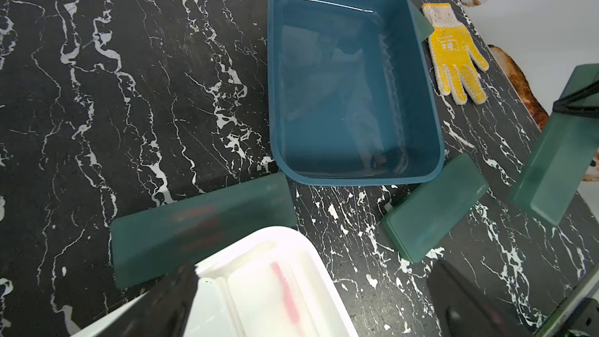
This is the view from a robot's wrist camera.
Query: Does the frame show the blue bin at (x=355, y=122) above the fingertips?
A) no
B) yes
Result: B
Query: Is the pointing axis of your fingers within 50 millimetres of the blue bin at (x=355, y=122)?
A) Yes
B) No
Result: B
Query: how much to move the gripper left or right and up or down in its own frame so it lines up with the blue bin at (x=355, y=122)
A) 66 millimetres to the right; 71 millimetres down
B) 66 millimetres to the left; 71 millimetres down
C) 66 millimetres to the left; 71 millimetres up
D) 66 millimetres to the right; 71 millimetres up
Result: A
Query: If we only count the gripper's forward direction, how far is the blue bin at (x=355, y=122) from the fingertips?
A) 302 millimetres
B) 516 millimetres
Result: A
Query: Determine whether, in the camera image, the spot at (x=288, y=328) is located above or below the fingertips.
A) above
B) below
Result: B
